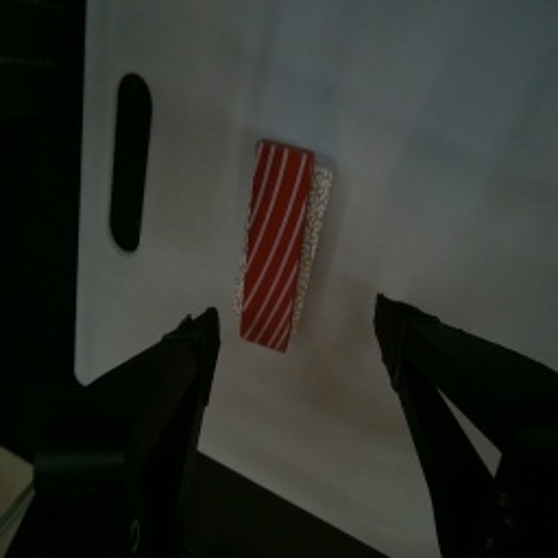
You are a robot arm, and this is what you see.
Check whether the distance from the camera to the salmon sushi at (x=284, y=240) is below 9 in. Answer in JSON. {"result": true}
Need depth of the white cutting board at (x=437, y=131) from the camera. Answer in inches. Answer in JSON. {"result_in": 6}
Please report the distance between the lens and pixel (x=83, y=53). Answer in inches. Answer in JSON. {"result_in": 8}
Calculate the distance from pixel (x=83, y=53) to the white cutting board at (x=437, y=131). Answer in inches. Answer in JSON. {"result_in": 8}
